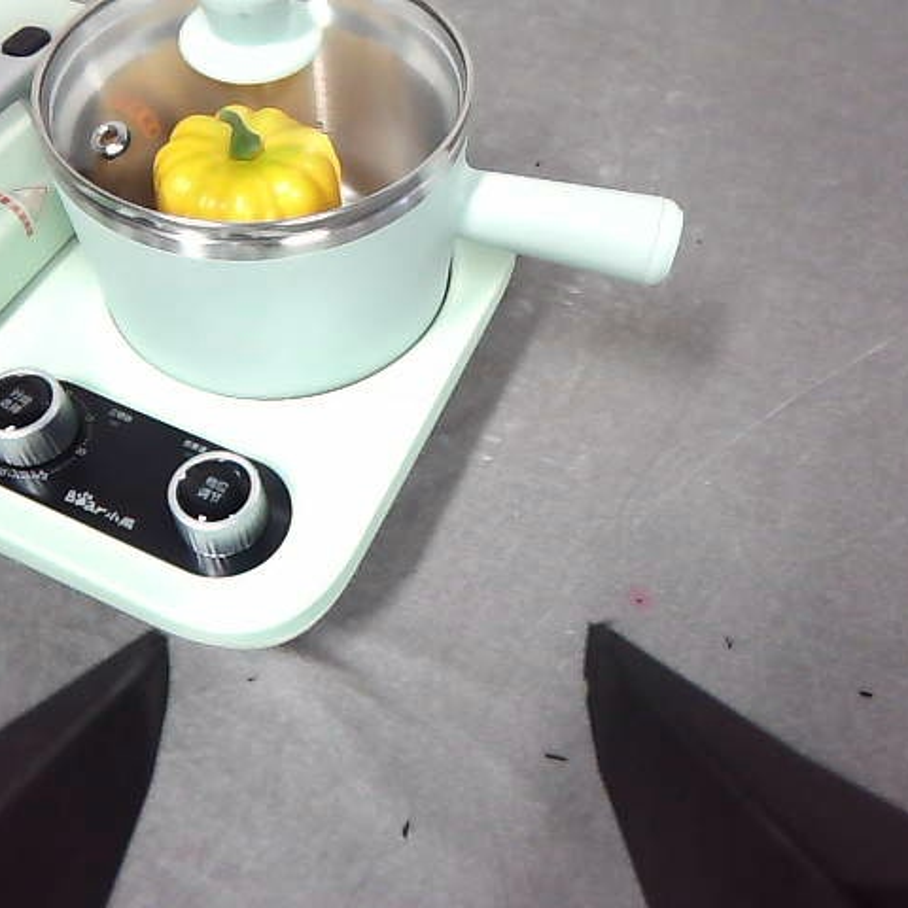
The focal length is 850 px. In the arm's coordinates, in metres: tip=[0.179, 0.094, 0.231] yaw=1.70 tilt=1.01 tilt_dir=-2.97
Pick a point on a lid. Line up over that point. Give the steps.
Lid: at (384, 86)
Where the gripper would land: (411, 906)
Gap right in the image ≈ -0.002 m
Gap up in the image ≈ 0.278 m
Image right, in the arm's axes = (cos(yaw), sin(yaw)) = (cos(1.70), sin(1.70)) = (-0.129, 0.992)
Image up, in the arm's axes = (-sin(yaw), cos(yaw)) = (-0.992, -0.129)
Move = gap right × image right + gap up × image up = -0.002 × (-0.129, 0.992) + 0.278 × (-0.992, -0.129) = (-0.276, -0.038) m
Target = tip + move = (0.179, 0.094) + (-0.276, -0.038) = (-0.097, 0.056) m
Distance to move = √((-0.276)² + (-0.038)²) = 0.279 m
Already lined up (within 0.02 m)? 0.279 ≥ 0.02, so no
